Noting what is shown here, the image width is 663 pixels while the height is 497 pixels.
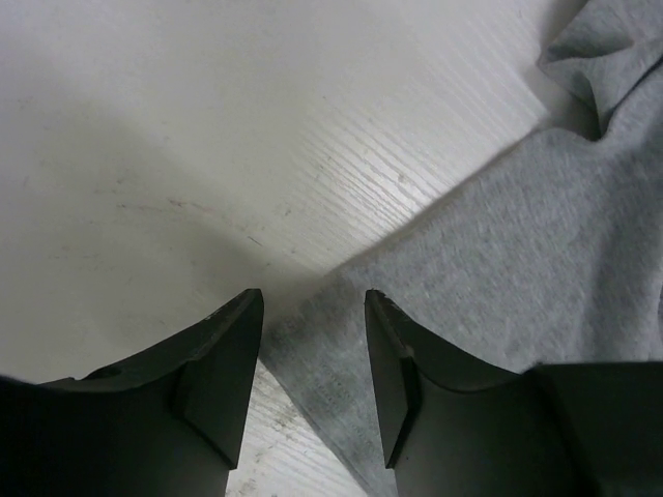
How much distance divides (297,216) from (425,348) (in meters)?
0.08

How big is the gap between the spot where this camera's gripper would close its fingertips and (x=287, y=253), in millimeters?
19

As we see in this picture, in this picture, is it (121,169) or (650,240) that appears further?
(650,240)

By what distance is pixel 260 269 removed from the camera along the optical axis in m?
0.15

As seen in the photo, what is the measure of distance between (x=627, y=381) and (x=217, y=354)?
0.268 ft

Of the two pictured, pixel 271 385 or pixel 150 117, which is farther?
pixel 271 385

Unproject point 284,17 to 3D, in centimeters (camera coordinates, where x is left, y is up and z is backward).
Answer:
(1.3, 8.1, -13.7)

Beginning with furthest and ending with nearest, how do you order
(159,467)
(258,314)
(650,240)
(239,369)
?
(650,240) > (258,314) > (239,369) > (159,467)

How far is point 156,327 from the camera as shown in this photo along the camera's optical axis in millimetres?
147

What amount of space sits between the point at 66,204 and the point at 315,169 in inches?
3.34

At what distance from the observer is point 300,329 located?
159mm

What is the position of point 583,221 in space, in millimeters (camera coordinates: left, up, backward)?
(-117, 15, -179)

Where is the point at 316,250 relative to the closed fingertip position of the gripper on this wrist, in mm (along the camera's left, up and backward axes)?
(-2, 18, -5)

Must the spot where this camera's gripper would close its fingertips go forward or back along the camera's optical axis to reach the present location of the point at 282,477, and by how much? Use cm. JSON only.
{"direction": "forward", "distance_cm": 2.1}

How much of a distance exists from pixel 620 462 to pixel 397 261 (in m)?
0.14

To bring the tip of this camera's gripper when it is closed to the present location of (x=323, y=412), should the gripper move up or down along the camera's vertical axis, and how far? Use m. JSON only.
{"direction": "down", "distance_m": 0.050}

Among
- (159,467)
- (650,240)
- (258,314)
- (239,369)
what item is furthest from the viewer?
(650,240)

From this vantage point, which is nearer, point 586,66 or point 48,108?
point 48,108

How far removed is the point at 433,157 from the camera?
0.521 ft

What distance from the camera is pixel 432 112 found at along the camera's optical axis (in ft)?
0.51

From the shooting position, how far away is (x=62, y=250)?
135mm

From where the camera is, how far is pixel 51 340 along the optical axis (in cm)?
13.9

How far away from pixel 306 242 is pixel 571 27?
13.4cm

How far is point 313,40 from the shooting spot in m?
0.14

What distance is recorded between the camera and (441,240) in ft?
0.54

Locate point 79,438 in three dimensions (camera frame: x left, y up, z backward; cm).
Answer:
(3.0, -2.2, -4.9)

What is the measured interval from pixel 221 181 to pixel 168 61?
4.2 cm
